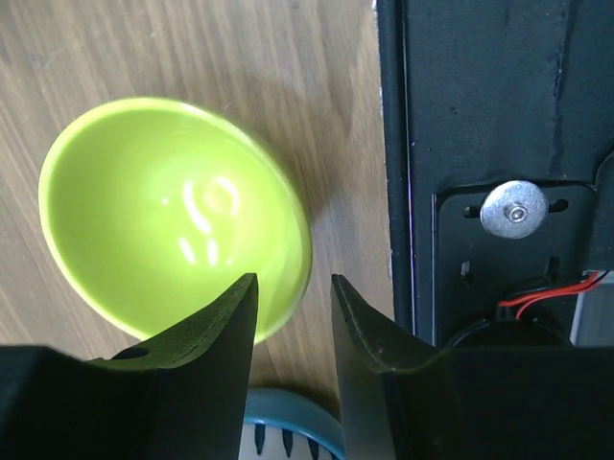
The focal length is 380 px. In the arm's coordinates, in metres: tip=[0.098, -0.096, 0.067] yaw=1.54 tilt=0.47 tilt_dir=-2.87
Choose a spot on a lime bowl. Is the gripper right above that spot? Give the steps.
Lime bowl: at (165, 205)
Spot straight below the gripper: (294, 280)
Offset right in the image ~ -0.073 m
Offset up in the image ~ 0.015 m
Image right, in the arm's axes = (cos(yaw), sin(yaw)) = (cos(1.54), sin(1.54)) = (0.031, 1.000)
Image up, in the arm's axes = (-sin(yaw), cos(yaw)) = (-1.000, 0.031)
Move = offset right * image right + offset up * image up = -0.073 * (0.031, 1.000) + 0.015 * (-1.000, 0.031) = (-0.017, -0.073) m
Goal = tip + move = (0.098, -0.096) + (-0.017, -0.073) = (0.081, -0.169) m
Length of the move = sqrt((-0.017)**2 + (-0.073)**2) = 0.075 m
Lined up (within 0.02 m)? 0.075 >= 0.02, so no
